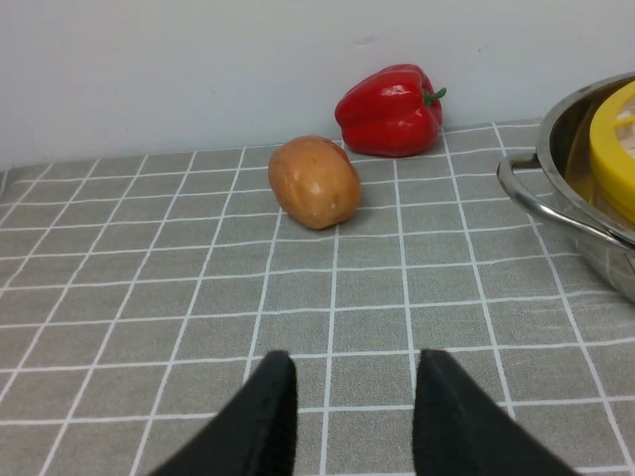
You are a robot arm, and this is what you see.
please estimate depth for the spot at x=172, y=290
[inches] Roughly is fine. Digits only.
16

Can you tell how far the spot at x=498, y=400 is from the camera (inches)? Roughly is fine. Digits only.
12

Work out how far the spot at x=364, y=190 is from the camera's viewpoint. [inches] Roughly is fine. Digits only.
19

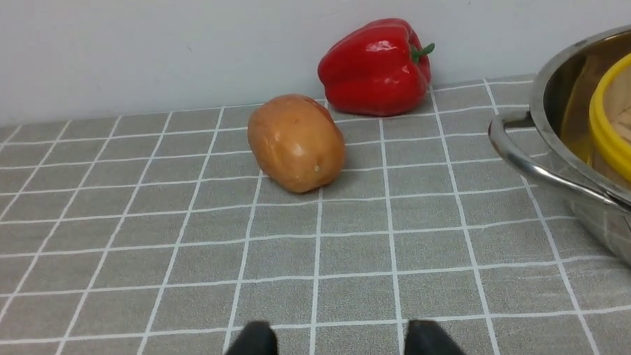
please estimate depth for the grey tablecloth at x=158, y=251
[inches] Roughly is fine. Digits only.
16

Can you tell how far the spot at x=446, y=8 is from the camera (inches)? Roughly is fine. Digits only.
21

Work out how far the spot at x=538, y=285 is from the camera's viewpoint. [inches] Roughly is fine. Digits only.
13

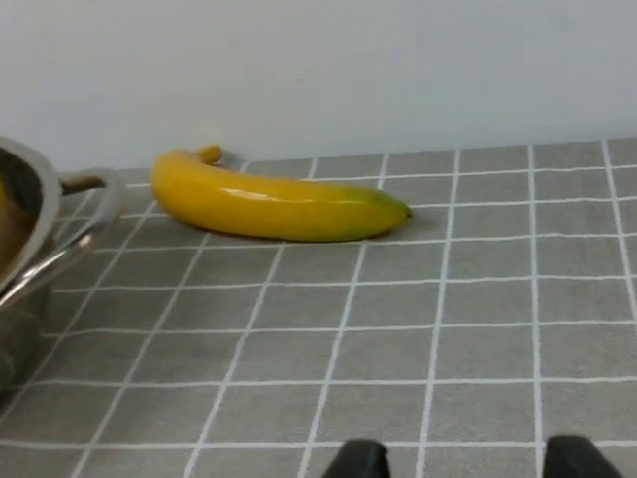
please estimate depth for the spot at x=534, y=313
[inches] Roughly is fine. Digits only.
17

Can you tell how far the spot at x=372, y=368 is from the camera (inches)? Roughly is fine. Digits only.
16

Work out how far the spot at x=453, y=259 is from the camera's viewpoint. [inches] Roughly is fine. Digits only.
19

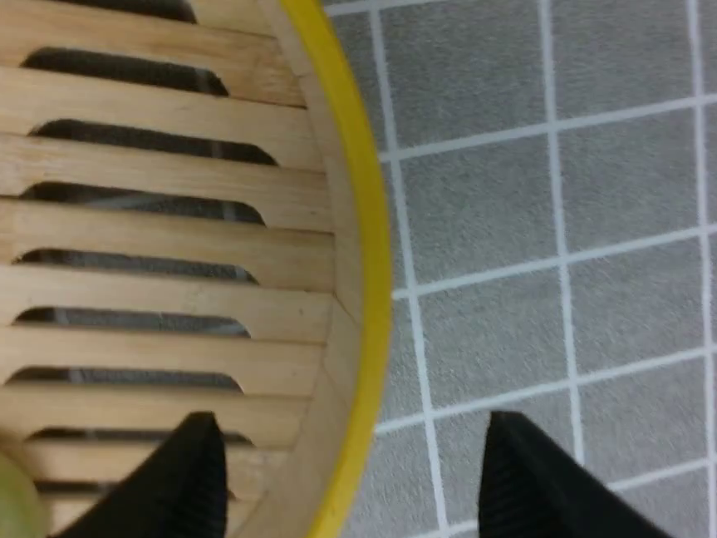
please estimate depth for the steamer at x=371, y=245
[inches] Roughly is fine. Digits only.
6

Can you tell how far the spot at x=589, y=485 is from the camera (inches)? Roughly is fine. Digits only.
4

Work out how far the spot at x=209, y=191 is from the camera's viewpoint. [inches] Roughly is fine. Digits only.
7

